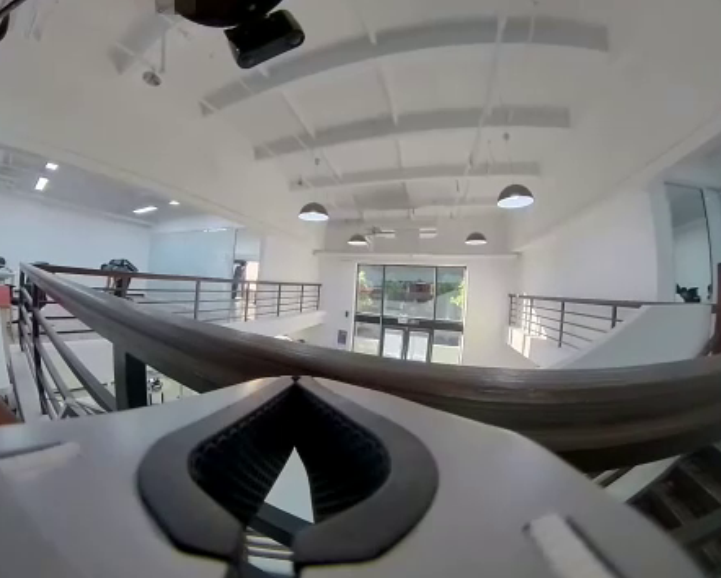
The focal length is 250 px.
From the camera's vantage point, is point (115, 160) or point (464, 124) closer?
point (115, 160)

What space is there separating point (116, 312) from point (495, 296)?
6141mm

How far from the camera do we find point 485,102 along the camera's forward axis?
2.225 meters

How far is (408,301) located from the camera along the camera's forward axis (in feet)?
19.477

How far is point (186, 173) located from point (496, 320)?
20.568 ft

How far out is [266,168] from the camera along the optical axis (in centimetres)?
359.4

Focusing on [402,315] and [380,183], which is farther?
[402,315]

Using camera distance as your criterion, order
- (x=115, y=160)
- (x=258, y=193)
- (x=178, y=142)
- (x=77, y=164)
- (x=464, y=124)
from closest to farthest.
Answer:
(x=77, y=164) → (x=115, y=160) → (x=178, y=142) → (x=464, y=124) → (x=258, y=193)

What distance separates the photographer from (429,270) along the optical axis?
5.770 m

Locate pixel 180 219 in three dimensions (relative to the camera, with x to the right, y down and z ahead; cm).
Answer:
(-359.1, -138.9, 400.5)

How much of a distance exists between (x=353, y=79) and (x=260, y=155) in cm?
192.9

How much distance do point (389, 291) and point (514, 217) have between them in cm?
312.9

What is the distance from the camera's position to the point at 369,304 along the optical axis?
241.56 inches

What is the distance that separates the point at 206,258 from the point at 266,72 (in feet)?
11.513

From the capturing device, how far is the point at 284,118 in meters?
2.549

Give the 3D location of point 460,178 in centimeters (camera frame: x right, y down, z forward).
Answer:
(159.8, -164.2, 362.3)

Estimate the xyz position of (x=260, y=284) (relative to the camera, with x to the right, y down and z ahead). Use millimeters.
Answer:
(-1739, -55, 4076)

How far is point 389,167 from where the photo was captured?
372.6 cm

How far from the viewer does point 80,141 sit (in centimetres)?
101.6

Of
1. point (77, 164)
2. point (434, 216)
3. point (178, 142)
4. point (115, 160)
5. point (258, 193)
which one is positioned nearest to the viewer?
point (77, 164)

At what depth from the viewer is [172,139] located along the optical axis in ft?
6.293

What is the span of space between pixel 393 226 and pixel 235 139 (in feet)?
12.269
